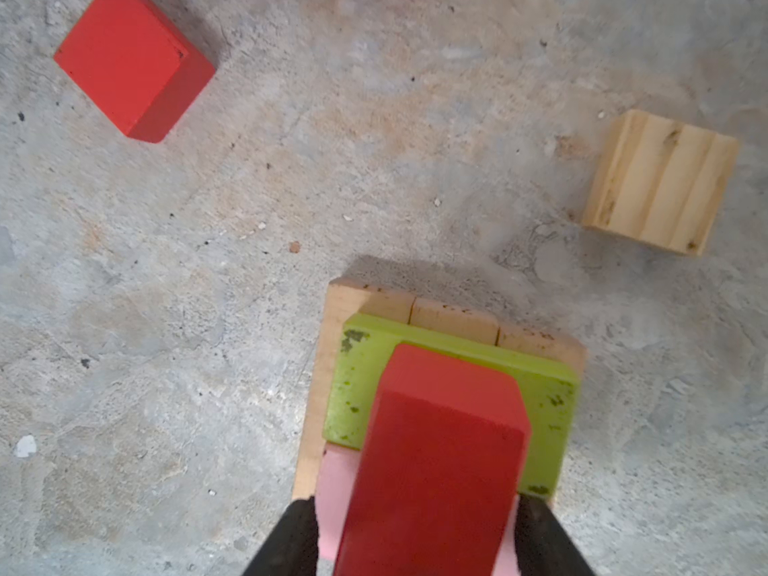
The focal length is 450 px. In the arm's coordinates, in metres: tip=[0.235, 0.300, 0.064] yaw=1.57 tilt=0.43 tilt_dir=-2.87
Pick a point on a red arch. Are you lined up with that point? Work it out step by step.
Red arch: at (436, 496)
Where the gripper would land: (409, 526)
Error right in the picture ≈ 0.006 m
Error up in the picture ≈ 0.012 m
Picture right, in the arm's axes = (cos(yaw), sin(yaw)) = (cos(1.57), sin(1.57)) = (0.001, 1.000)
Picture up, in the arm's axes = (-sin(yaw), cos(yaw)) = (-1.000, 0.001)
Move = error right * picture right + error up * picture up = 0.006 * (0.001, 1.000) + 0.012 * (-1.000, 0.001) = (-0.012, 0.006) m
New position = tip + move = (0.235, 0.300) + (-0.012, 0.006) = (0.223, 0.306) m
Length of the move = sqrt((-0.012)^2 + 0.006^2) = 0.013 m
Lined up (within 0.02 m)? 0.013 < 0.02, so yes
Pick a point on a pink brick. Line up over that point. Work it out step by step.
Pink brick: at (335, 496)
Where the gripper would land: (409, 526)
Error right in the picture ≈ -0.022 m
Error up in the picture ≈ -0.006 m (as if seen from straight overhead; perspective puts the point's pixel above the landing spot)
Picture right, in the arm's axes = (cos(yaw), sin(yaw)) = (cos(1.57), sin(1.57)) = (0.001, 1.000)
Picture up, in the arm's axes = (-sin(yaw), cos(yaw)) = (-1.000, 0.001)
Move = error right * picture right + error up * picture up = -0.022 * (0.001, 1.000) + (-0.006) * (-1.000, 0.001) = (0.006, -0.022) m
New position = tip + move = (0.235, 0.300) + (0.006, -0.022) = (0.241, 0.278) m
Length of the move = sqrt(0.006^2 + (-0.022)^2) = 0.023 m
Lined up before moving (within 0.02 m)? 0.023 >= 0.02, so no
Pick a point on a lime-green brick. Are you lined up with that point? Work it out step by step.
Lime-green brick: at (358, 391)
Where the gripper would land: (409, 526)
Error right in the picture ≈ -0.015 m
Error up in the picture ≈ 0.019 m
Picture right, in the arm's axes = (cos(yaw), sin(yaw)) = (cos(1.57), sin(1.57)) = (0.001, 1.000)
Picture up, in the arm's axes = (-sin(yaw), cos(yaw)) = (-1.000, 0.001)
Move = error right * picture right + error up * picture up = -0.015 * (0.001, 1.000) + 0.019 * (-1.000, 0.001) = (-0.019, -0.015) m
New position = tip + move = (0.235, 0.300) + (-0.019, -0.015) = (0.216, 0.285) m
Length of the move = sqrt((-0.019)^2 + (-0.015)^2) = 0.024 m
Lined up (within 0.02 m)? 0.024 >= 0.02, so no
